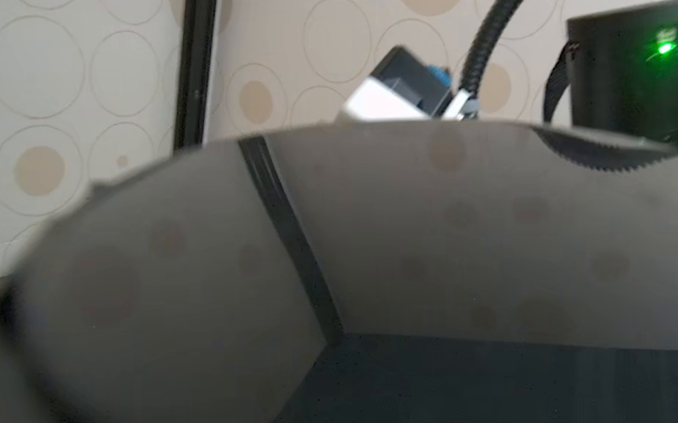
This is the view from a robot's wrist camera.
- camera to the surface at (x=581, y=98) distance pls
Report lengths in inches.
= 7.9
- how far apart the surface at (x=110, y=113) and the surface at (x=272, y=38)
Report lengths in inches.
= 9.1
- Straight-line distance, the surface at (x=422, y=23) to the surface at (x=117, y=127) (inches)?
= 16.8
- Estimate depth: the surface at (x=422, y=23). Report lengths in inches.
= 25.5
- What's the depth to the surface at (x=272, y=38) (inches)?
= 29.6
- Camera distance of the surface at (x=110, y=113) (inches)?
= 28.5
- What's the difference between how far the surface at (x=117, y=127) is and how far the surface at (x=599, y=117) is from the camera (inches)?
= 21.5
